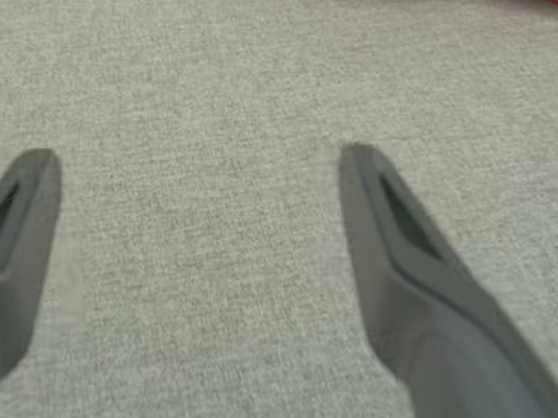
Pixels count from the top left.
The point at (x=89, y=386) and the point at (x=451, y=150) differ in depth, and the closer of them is the point at (x=89, y=386).
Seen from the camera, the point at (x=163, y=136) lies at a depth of 0.230 m.
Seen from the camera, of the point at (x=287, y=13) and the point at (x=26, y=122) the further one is the point at (x=287, y=13).
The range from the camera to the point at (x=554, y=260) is 0.217 m.
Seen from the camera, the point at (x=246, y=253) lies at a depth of 0.205 m.
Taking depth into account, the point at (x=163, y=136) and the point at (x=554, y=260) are 0.123 m apart.
